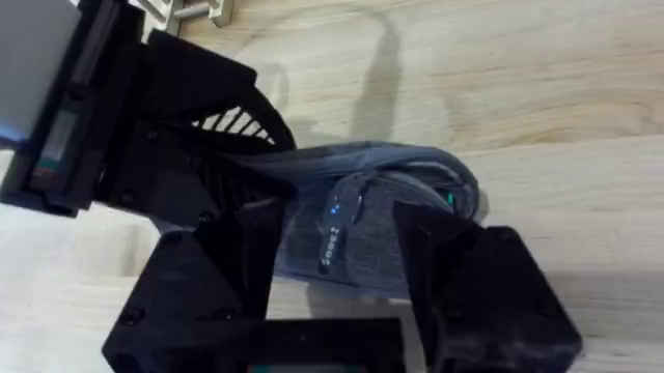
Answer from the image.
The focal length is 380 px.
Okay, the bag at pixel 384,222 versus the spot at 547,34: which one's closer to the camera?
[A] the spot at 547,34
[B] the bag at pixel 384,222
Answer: B
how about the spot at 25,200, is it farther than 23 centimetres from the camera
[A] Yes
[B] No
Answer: B
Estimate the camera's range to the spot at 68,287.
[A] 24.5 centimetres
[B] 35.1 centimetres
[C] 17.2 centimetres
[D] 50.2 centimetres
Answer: B
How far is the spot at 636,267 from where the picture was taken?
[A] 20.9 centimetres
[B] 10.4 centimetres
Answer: A
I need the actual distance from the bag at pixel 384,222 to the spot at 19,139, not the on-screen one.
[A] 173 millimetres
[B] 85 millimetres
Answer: A
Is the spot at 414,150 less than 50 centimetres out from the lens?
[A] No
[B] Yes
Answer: B
